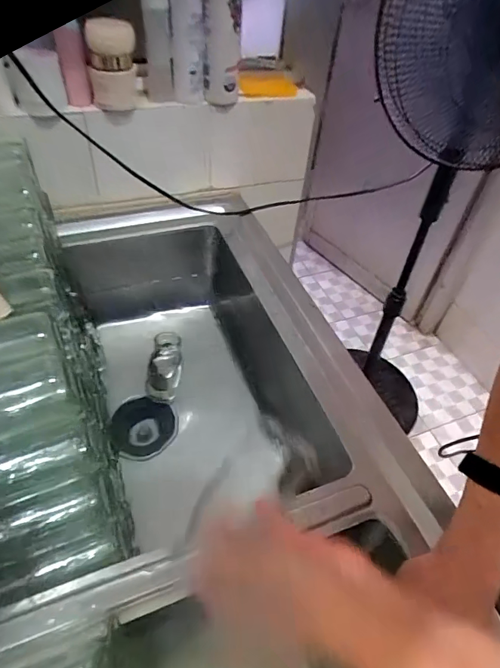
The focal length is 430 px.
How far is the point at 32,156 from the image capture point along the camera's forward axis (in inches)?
27.93

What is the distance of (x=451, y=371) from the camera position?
155.9 cm

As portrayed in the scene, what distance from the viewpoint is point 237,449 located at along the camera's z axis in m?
0.703

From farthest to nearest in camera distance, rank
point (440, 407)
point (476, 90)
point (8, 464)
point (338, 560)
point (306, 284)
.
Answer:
point (306, 284) > point (440, 407) > point (476, 90) > point (8, 464) > point (338, 560)

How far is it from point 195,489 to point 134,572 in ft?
0.915

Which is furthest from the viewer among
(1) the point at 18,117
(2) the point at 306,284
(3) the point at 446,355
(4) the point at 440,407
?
(2) the point at 306,284

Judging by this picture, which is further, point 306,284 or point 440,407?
point 306,284

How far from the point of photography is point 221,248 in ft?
2.884

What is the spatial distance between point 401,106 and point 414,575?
0.673 m

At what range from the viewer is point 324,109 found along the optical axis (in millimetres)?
753

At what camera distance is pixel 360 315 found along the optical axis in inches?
69.43

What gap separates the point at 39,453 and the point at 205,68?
665 millimetres

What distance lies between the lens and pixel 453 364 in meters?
1.574

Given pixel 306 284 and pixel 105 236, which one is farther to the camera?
pixel 306 284

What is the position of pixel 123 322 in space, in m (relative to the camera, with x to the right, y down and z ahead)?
(-0.228, -0.020, 0.771)

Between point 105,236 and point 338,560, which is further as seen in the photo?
point 105,236

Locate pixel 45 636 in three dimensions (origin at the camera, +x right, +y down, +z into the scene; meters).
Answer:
(-0.168, 0.248, 0.352)

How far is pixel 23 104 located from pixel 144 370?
48.5 centimetres

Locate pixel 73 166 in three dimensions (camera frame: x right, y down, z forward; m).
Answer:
(-0.298, -0.283, 0.723)

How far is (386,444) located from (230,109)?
2.043 ft

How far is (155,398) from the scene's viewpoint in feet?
2.393

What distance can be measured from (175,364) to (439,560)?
46.6 centimetres

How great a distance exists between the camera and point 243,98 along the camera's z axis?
2.499 feet
